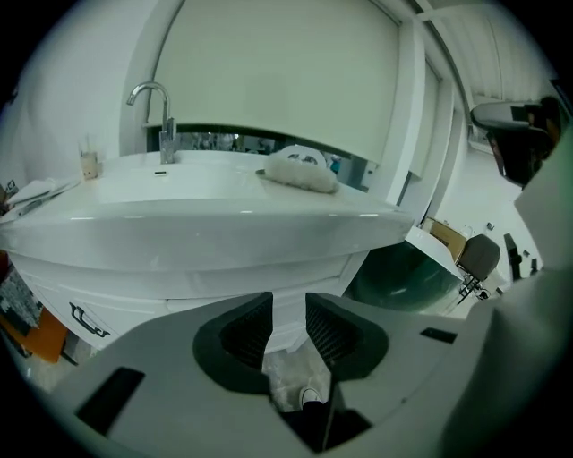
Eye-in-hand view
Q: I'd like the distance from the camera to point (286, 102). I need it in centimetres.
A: Close to 54.2 centimetres.
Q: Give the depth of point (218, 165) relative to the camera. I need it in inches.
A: Point (218, 165) sits about 15.6 inches away.
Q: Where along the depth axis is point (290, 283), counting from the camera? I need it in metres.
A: It's about 0.201 metres away.
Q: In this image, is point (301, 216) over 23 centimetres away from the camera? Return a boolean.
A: False
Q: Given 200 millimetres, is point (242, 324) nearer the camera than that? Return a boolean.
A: True
